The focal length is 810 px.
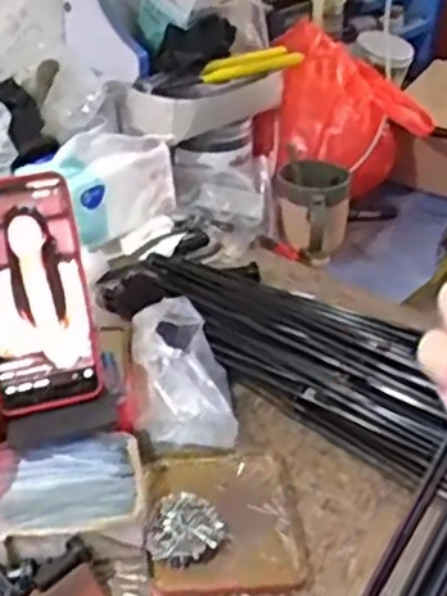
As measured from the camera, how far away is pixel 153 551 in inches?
21.02

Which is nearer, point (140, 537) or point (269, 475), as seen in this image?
point (140, 537)

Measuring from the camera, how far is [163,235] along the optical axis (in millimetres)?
878

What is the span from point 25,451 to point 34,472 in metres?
0.02

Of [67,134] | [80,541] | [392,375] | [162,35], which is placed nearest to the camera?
[80,541]

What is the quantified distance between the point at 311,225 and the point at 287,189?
0.167ft

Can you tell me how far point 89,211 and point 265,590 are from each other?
41.6 cm

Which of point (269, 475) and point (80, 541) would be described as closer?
point (80, 541)

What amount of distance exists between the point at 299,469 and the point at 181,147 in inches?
18.52

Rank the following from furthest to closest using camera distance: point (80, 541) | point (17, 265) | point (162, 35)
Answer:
1. point (162, 35)
2. point (17, 265)
3. point (80, 541)

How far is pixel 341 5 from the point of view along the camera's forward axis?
4.244 ft

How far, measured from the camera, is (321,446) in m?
0.65

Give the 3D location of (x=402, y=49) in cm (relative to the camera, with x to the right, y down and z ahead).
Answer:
(26.4, -36.8, 121.4)

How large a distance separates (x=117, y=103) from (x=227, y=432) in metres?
0.51

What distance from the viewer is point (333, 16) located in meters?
1.30

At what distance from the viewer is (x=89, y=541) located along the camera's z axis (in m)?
0.53

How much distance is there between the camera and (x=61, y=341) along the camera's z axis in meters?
0.58

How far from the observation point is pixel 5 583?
501 millimetres

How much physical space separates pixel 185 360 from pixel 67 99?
0.41 m

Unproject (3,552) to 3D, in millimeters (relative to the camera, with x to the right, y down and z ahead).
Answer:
(-140, 162, 512)

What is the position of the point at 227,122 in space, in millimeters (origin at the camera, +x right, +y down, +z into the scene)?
(5, -207, 956)

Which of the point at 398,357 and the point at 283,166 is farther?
the point at 283,166

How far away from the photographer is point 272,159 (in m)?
1.00
